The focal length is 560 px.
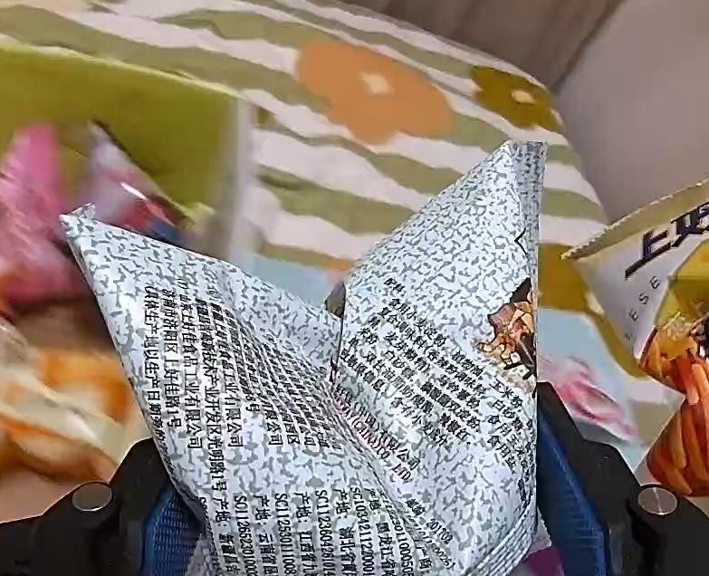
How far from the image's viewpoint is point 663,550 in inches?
2.43

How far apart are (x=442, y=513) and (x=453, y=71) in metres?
1.22

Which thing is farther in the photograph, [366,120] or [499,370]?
[366,120]

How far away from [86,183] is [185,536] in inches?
12.02

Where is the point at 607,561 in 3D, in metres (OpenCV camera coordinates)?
(0.035, 0.039, 0.065)

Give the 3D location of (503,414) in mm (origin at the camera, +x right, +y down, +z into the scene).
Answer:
(27, 23, 97)

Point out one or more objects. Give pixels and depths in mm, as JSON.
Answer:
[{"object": "silver-grey snack bag", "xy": [324, 420], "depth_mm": 92}]

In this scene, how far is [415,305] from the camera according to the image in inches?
4.17

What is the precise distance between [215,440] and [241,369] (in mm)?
12

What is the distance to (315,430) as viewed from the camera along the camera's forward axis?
0.291 ft

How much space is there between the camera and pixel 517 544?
0.10m

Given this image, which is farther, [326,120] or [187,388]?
[326,120]

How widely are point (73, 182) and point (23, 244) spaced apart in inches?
2.25

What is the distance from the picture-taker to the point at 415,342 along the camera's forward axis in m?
0.10

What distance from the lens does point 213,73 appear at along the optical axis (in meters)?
0.85

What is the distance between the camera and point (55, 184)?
32.4 centimetres

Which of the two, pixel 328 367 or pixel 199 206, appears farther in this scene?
pixel 199 206

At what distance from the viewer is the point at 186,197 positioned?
41.3 centimetres
